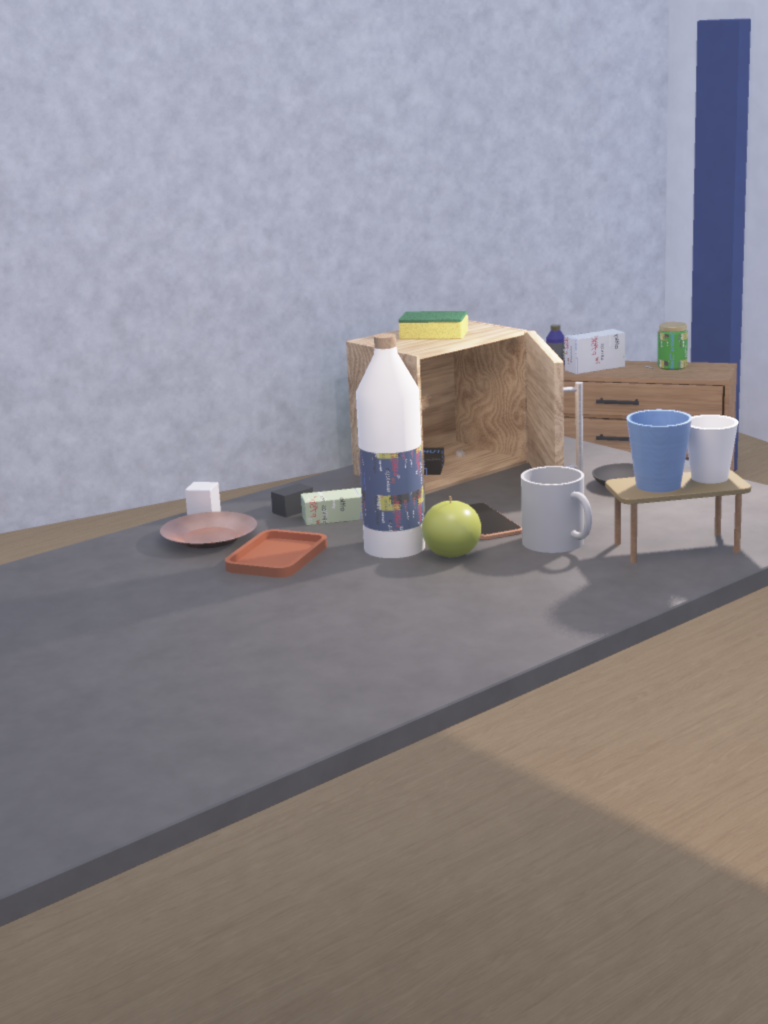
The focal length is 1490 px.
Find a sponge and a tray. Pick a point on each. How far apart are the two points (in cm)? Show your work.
Sponge: pixel (433, 325), depth ≈ 241.2 cm
Tray: pixel (276, 553), depth ≈ 214.5 cm
Difference across the image ≈ 43.1 cm
Depth difference = 241.2 − 214.5 = 26.7 cm
Distance = √(difference across the image² + depth difference²) = √(43.1² + 26.7²) = 50.7 cm
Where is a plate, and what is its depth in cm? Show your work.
Location: (208, 528)
Opposite edges: (160, 529), (253, 529)
Size in pixels = 253 − 160 = 93 px
Real size ≈ 14.0 cm
Depth = focal length × real size ÷ size in pixels = 1490 × 14.0 ÷ 93 = 224.3 cm
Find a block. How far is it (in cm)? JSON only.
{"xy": [289, 499], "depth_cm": 230.2}
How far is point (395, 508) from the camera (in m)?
2.089
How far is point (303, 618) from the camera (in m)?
1.917
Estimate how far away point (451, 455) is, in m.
2.565
